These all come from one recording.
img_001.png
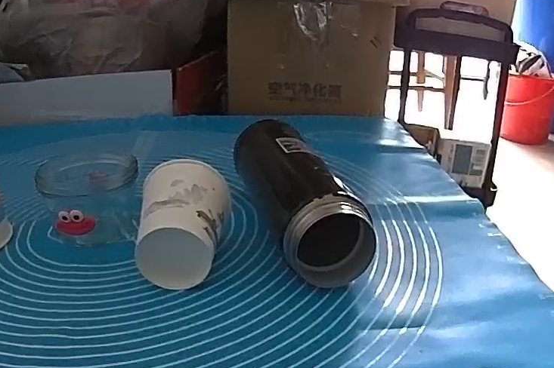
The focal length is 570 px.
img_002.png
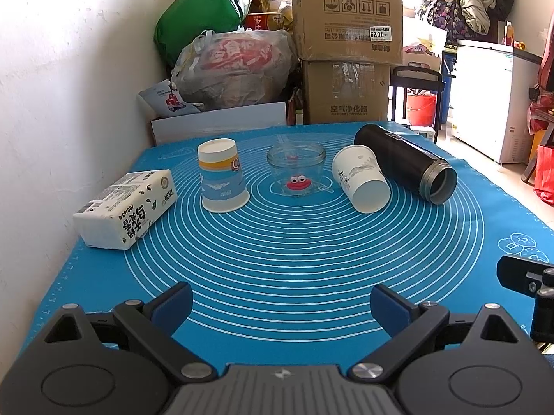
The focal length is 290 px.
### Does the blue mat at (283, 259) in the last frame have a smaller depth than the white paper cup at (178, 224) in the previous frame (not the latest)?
yes

